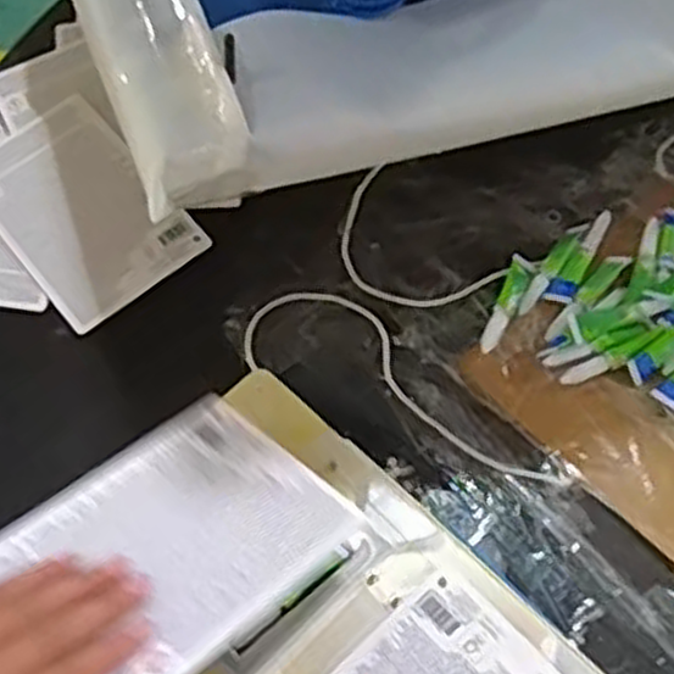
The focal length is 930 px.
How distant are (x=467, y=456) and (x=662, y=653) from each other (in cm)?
15.5

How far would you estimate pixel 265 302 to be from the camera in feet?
2.094

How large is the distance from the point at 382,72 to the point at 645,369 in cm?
26.0

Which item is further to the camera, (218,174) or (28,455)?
(28,455)

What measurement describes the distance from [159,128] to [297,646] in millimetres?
293

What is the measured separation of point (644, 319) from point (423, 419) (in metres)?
0.161

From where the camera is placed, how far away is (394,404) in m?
0.616

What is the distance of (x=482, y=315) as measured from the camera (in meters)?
0.652

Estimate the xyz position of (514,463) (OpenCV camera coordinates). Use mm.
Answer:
(110, 80, 603)

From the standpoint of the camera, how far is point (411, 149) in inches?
21.81

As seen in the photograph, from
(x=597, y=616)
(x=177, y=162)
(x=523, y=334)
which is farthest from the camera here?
(x=523, y=334)

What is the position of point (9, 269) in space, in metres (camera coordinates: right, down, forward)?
(-0.232, -0.048, 0.637)

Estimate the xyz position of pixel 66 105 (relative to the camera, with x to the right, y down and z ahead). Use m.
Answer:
(-0.206, -0.177, 0.692)

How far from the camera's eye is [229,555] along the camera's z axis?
1.489ft

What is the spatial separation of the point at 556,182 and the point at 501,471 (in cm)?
23.5

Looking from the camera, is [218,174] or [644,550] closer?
[218,174]

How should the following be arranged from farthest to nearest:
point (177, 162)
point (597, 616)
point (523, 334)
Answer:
point (523, 334) > point (597, 616) > point (177, 162)

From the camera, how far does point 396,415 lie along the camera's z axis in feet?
2.008

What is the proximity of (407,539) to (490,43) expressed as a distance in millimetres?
288

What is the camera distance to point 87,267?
0.636 meters

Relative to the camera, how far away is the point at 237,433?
515 mm

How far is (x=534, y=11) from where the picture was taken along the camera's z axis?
55.9 centimetres
